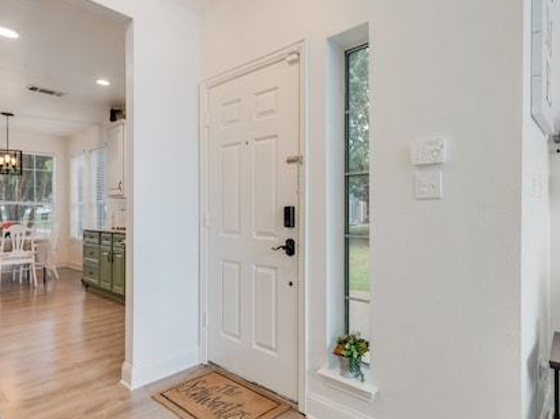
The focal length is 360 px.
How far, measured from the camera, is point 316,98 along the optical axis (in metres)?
2.07

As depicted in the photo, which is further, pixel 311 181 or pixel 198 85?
pixel 198 85

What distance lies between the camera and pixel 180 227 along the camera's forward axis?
9.28 feet

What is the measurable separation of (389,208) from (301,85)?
0.95 meters

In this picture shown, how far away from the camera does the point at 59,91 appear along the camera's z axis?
5.37m

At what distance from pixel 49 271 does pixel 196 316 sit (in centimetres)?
591

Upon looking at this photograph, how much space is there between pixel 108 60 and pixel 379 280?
393 centimetres

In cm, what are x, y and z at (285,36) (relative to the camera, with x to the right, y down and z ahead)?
(5, -108, 226)

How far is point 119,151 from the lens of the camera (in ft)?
18.0

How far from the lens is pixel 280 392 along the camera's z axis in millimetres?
2302

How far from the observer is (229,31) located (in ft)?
8.77

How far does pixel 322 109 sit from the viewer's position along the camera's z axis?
204 centimetres

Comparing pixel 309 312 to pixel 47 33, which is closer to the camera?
pixel 309 312

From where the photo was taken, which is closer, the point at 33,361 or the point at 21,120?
the point at 33,361

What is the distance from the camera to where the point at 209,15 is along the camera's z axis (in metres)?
2.86

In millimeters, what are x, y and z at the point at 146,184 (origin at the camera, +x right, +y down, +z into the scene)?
(-914, -176, 2655)

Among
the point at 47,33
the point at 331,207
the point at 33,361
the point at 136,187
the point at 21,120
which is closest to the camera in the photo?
the point at 331,207

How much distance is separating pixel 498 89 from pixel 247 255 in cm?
180

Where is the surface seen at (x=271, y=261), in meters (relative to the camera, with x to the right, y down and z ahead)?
(-0.04, 0.34, 2.37)

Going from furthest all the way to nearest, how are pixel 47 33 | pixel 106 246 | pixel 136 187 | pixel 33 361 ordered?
pixel 106 246, pixel 47 33, pixel 33 361, pixel 136 187

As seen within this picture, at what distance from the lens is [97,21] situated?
3344 mm

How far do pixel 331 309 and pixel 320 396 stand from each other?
0.50 m

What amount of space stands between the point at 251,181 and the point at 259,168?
12cm
